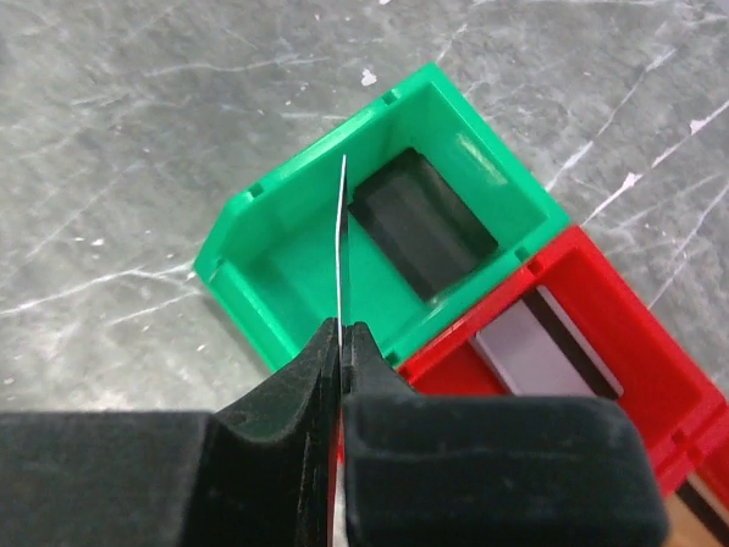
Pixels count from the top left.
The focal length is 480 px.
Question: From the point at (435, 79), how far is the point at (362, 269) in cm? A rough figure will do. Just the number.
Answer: 13

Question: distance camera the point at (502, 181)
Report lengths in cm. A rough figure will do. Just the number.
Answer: 27

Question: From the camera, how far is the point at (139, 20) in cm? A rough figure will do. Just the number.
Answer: 35

